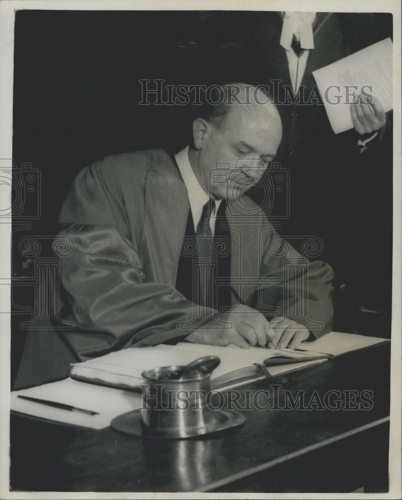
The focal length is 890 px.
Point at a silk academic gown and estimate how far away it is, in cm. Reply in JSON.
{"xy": [145, 264], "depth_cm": 209.1}
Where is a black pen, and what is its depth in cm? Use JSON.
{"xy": [59, 405], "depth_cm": 177.4}
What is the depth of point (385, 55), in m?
2.143
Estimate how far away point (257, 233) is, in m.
2.130
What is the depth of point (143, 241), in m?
2.098
